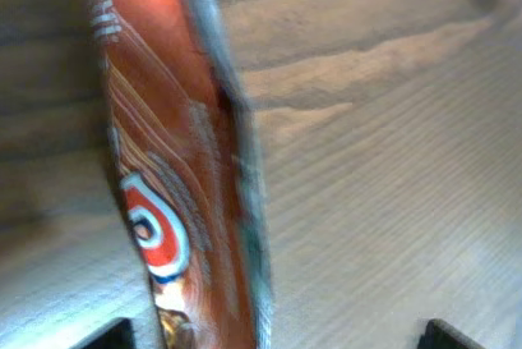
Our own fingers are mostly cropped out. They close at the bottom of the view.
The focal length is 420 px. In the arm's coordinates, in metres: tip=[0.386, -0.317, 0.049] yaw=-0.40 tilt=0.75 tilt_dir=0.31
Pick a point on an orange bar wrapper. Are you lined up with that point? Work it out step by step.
Orange bar wrapper: at (203, 315)
Where the gripper would land if lowered vertically: (195, 304)
Offset right in the image: about 0.003 m
Offset up in the image: about -0.004 m
Image right, in the arm's axes = (cos(yaw), sin(yaw)) = (cos(-0.40), sin(-0.40)) = (0.921, -0.389)
Image up, in the arm's axes = (-sin(yaw), cos(yaw)) = (0.389, 0.921)
Move = offset right * image right + offset up * image up = 0.003 * (0.921, -0.389) + (-0.004) * (0.389, 0.921) = (0.001, -0.005) m
Target = tip + move = (0.386, -0.317) + (0.001, -0.005) = (0.387, -0.322) m
Length of the move = sqrt(0.001^2 + (-0.005)^2) = 0.005 m
Lined up (within 0.02 m)? 0.005 < 0.02, so yes
